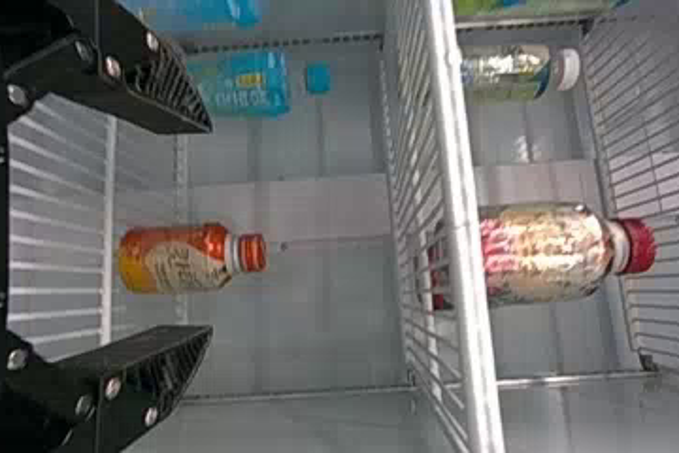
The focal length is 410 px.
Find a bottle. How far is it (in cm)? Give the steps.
Position in the image: (176, 259)
Opposite edges: (119, 263), (265, 252)
Size in the image = √((265 - 119)² + (263 - 252)²) = 146 px
Physical size ≈ 13.4 cm
Depth = focal length · physical size / size in the image = 410 · 13.4 / 146 = 37.6 cm
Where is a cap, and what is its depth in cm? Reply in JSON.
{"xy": [638, 231], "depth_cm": 26.0}
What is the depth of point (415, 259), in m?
0.402
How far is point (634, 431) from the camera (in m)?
0.310
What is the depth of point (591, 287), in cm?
25.1
